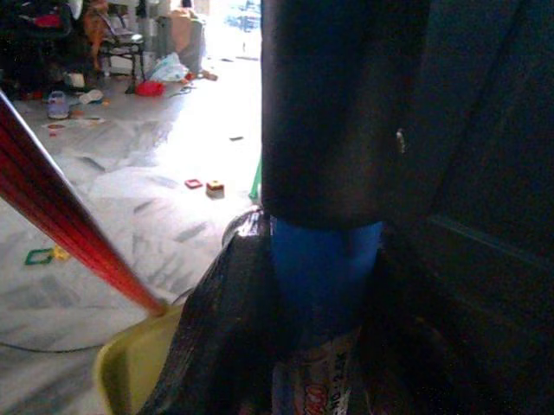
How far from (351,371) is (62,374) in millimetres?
1027

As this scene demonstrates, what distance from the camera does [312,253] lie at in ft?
0.203

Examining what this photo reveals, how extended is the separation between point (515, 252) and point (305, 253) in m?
0.510

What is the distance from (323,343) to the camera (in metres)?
0.072

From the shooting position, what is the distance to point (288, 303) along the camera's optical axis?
0.225 ft

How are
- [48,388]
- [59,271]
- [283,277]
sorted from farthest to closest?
[59,271]
[48,388]
[283,277]

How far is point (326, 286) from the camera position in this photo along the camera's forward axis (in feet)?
0.213

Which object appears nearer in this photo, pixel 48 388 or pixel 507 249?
pixel 507 249

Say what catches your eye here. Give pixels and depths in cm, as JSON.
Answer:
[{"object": "blue handle", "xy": [322, 269], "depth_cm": 6.3}]

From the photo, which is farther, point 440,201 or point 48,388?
point 48,388

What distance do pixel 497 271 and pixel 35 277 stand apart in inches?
48.26

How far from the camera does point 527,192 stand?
1.409 feet

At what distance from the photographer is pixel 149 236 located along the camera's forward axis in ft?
4.347

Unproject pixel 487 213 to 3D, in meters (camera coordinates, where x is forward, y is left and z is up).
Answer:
(0.464, -0.279, -0.014)

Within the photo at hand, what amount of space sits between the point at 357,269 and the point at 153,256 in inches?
49.93

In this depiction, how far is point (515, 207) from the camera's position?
0.443 meters

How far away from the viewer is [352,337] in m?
0.073

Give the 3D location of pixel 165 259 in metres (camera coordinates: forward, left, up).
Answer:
(1.232, 0.390, -0.201)
